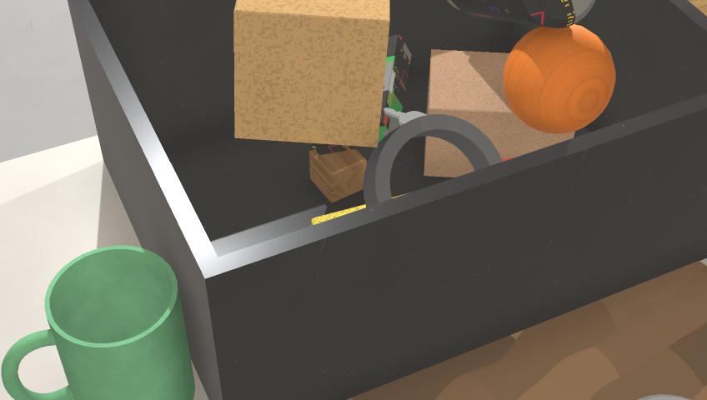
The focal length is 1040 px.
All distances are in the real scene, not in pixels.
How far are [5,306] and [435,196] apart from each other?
0.350 metres

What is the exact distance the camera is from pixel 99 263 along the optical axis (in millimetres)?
666

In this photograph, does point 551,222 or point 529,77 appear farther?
point 529,77

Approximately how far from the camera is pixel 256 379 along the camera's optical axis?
0.643 m

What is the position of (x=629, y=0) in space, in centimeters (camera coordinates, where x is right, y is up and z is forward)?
(20.9, 15.1, 78.8)

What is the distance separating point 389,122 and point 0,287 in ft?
1.034

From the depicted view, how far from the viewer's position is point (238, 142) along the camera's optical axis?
0.882 metres

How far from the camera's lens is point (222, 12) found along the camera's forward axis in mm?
808

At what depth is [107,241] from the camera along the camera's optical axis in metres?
0.807

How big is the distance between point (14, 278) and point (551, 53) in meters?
0.427

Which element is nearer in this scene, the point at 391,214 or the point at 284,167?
the point at 391,214

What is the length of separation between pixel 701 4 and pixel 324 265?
1.736m

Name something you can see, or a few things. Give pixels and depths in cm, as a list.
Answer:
- box (310, 70): 66.6 cm
- mug (109, 313): 70.1 cm

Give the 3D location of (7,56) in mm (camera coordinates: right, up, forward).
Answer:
(-325, 135, 976)

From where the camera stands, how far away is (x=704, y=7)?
2.106 meters

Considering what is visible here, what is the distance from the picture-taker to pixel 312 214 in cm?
82.4

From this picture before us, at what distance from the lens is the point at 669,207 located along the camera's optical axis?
72.4 centimetres

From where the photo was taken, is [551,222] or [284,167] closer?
[551,222]
